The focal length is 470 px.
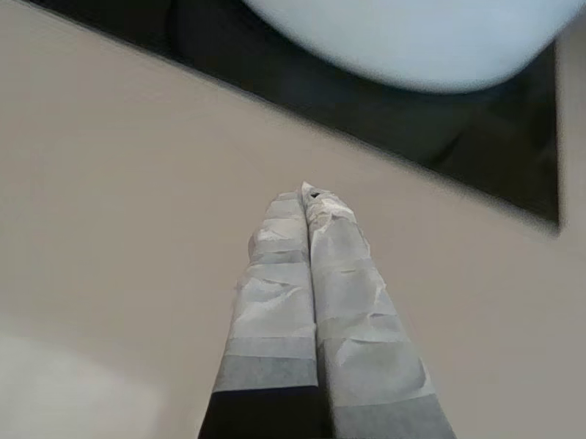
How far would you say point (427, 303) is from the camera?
282 mm

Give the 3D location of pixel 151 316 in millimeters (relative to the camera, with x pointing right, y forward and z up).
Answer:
(-70, 229, -48)

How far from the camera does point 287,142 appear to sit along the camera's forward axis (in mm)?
306

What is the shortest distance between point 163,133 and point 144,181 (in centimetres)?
3.7

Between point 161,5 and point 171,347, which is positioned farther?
point 161,5

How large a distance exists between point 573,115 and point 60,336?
1.357ft

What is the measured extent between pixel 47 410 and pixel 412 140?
10.84 inches

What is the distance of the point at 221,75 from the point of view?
0.32 metres

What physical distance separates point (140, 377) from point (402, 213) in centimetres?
18.4

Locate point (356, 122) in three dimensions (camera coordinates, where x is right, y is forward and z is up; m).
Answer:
(0.044, 0.332, 0.067)

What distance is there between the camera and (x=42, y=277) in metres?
0.22

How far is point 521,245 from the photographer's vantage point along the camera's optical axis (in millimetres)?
327

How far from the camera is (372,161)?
31.9 cm

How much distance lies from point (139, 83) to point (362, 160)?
0.15 metres

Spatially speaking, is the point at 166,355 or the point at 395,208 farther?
the point at 395,208

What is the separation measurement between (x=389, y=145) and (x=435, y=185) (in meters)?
0.04

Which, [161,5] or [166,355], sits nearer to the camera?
[166,355]

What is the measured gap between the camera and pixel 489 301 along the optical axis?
29.6cm

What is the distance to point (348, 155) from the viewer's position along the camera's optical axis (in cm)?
31.6

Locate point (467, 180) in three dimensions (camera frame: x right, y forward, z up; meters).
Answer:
(0.122, 0.338, 0.027)

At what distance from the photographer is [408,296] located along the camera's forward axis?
10.98 inches
